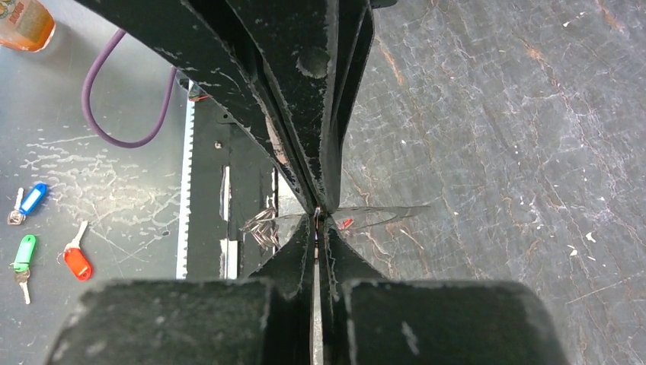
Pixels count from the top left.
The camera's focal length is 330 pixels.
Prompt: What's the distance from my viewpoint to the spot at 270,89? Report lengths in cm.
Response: 8.9 centimeters.

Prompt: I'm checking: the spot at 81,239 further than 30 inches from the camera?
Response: No.

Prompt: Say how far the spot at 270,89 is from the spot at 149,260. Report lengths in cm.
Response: 40.7 centimeters.

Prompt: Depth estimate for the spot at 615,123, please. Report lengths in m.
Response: 0.378 meters.

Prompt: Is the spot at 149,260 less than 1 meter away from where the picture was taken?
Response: Yes.

